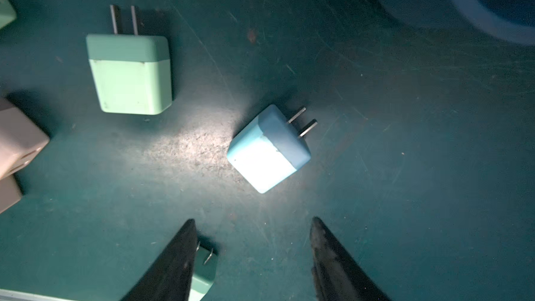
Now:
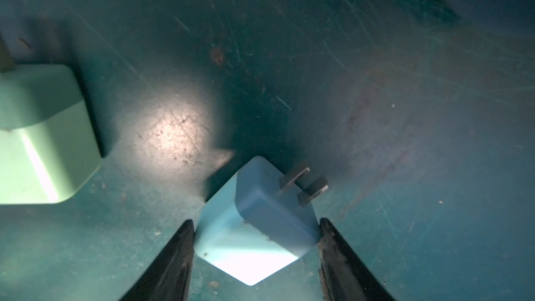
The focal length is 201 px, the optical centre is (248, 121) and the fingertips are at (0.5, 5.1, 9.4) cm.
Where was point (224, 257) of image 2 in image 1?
[246, 163]
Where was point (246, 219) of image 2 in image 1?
[264, 133]
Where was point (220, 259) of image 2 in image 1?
[244, 165]
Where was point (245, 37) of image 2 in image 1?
[269, 26]
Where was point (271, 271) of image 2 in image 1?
[277, 180]
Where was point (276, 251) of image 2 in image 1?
[281, 160]
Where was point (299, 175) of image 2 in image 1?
[299, 113]
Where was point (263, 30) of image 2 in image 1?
[280, 22]
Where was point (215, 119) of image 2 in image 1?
[247, 78]
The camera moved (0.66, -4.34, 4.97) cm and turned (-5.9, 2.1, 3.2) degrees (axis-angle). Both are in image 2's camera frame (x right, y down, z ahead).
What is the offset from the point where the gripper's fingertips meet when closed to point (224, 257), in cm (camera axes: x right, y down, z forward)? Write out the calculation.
Same point in image 1: (246, 163)
Lens distortion: small
Without the rotation = (246, 163) rotated by (5.9, -2.1, -3.2) degrees = (240, 142)
Parallax in y = 142 − 257 = -115 px
Pixels from centre = 142 − 121 = 21 px
Depth = (focal length × move down − pixels from centre × move ahead) ÷ parallax = (201 × (-4.34) − 21 × 4.97) ÷ (-115) = (-872.34 − 104.37) ÷ (-115) = -976.71 ÷ (-115) = 8.5 cm
Right of the camera ≈ -1.0 cm
Down from the camera ≈ 5.4 cm
Offset = (right, down, depth) − fingertips = (-1.0, 5.4, 8.5) − (0.5, 5.1, 9.4) = (-1.5, 0.3, -0.9) cm
Between the fingers? yes
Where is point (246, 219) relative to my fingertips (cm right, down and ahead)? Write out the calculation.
Same point in image 1: (264, 133)
Lens distortion: small
Without the rotation = (264, 133) rotated by (5.9, -2.1, -3.2) degrees = (257, 112)
Parallax in y = 112 − 219 = -107 px
Pixels from centre = 112 − 121 = -9 px
Depth = (focal length × move down − pixels from centre × move ahead) ÷ parallax = (201 × (-4.34) − (-9) × 4.97) ÷ (-107) = (-872.34 − (-44.73)) ÷ (-107) = -827.61 ÷ (-107) = 7.7 cm
Right of the camera ≈ -0.1 cm
Down from the camera ≈ 3.5 cm
Offset = (right, down, depth) − fingertips = (-0.1, 3.5, 7.7) − (0.5, 5.1, 9.4) = (-0.6, -1.6, -1.7) cm
Between the fingers? no
